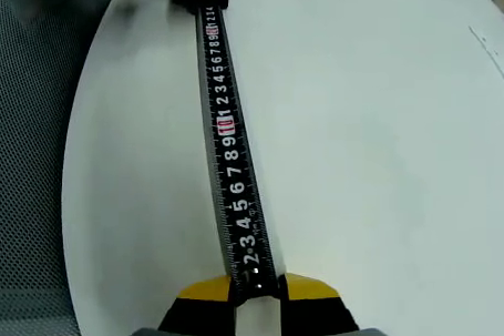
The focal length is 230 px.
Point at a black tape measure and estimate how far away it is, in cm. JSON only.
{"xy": [235, 190], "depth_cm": 12.8}
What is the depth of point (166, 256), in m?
0.13
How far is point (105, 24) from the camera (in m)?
0.21
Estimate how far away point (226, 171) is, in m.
0.13
